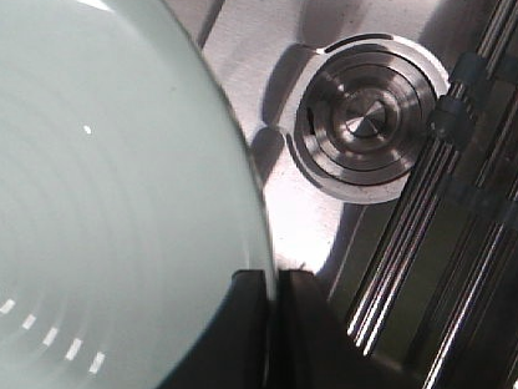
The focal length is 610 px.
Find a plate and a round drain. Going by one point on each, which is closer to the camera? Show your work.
Plate: at (70, 206), depth: about 14.0 cm
Round drain: at (369, 99), depth: about 48.7 cm
Depths: 14.0 < 48.7
Closer: plate
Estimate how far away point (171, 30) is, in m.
0.12
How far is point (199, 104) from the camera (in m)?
0.12
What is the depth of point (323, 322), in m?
0.09
